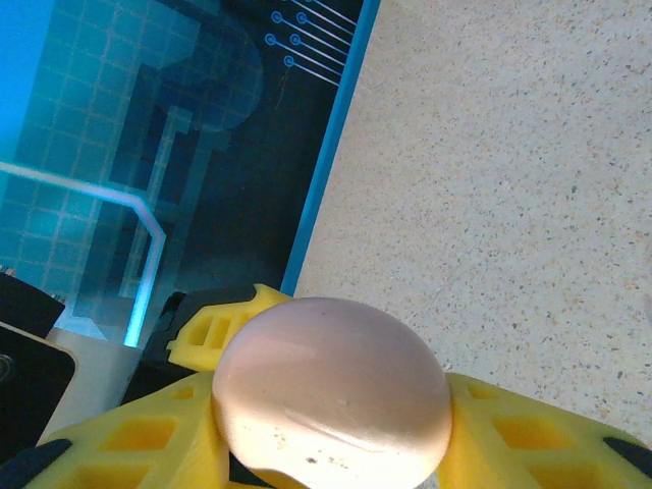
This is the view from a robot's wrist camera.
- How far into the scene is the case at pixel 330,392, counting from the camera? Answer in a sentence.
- The distance from the camera to the case at pixel 330,392 comes out to 7.0 cm.
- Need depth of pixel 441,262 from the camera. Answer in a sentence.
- Relative to the camera, pixel 441,262 sits at a depth of 37.2 cm.
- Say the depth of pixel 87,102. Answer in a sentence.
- From the lens, pixel 87,102 is about 54.7 cm away.
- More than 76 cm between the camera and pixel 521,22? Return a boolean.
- false
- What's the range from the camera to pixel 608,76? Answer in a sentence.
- The camera depth at pixel 608,76 is 27.6 cm.
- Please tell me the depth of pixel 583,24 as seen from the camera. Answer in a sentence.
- The depth of pixel 583,24 is 30.3 cm.
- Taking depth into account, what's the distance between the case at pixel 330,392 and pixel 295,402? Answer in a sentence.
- Taking depth into account, the case at pixel 330,392 and pixel 295,402 are 0.6 cm apart.
